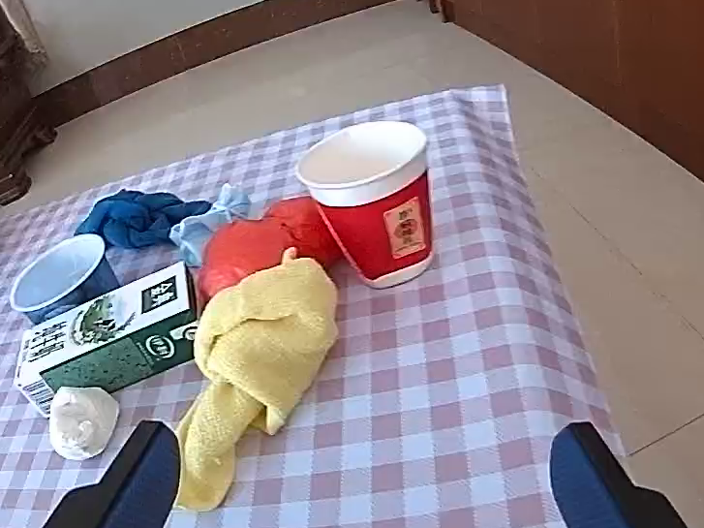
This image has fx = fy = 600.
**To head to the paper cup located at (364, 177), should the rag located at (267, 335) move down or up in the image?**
up

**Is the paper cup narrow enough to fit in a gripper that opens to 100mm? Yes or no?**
Yes

